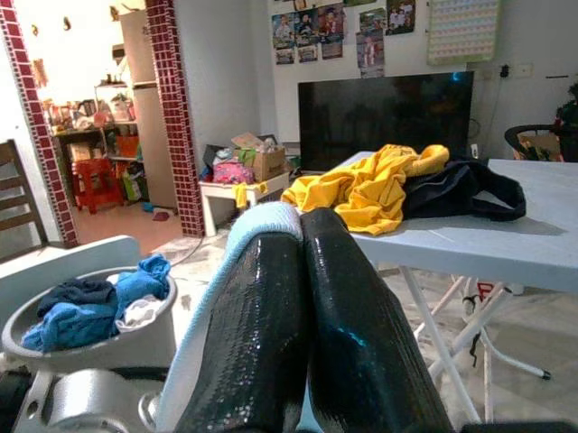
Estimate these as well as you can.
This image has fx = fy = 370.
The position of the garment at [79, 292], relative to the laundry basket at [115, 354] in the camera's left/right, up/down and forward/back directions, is 88 mm to the left, 116 mm up and 27 mm forward.
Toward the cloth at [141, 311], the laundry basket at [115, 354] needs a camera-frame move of 39 mm to the right, 76 mm up and 33 mm forward.
